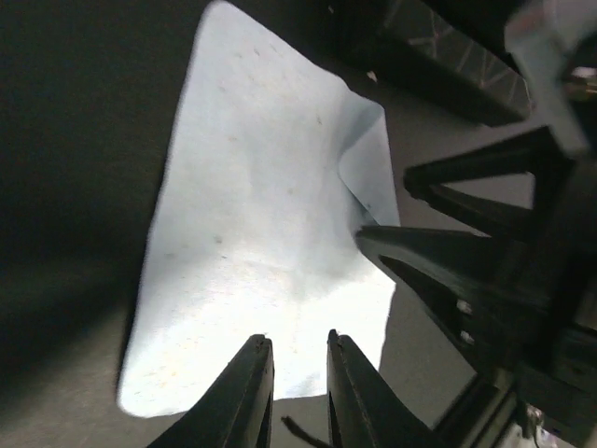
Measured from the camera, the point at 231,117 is 13.1 cm away.
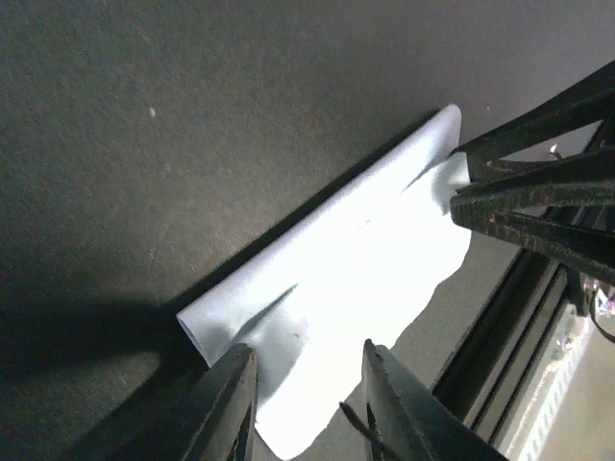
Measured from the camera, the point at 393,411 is 6.6 cm away.
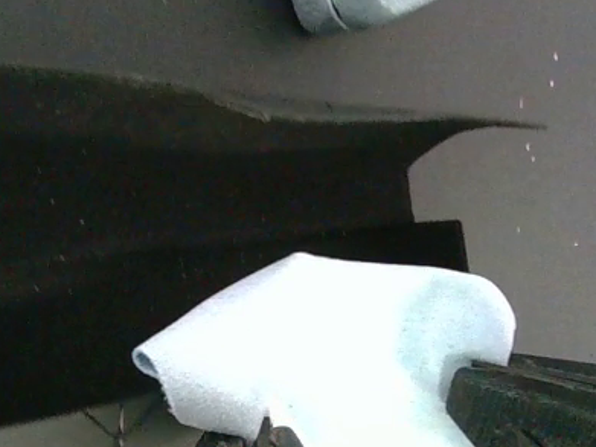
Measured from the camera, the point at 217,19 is 17.7 cm away.
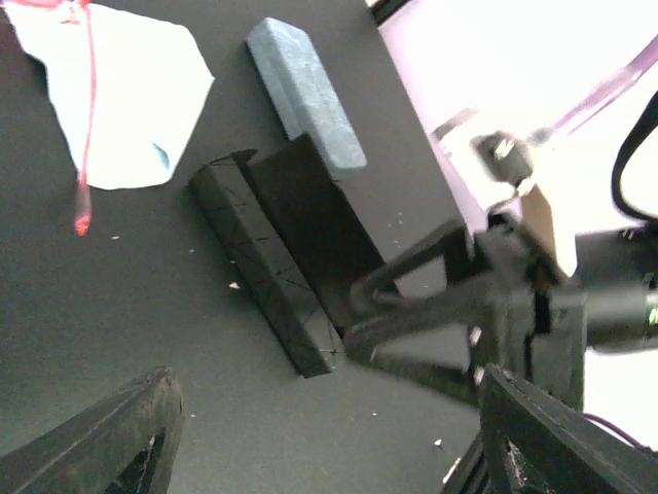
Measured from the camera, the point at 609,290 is 17.4 cm away.
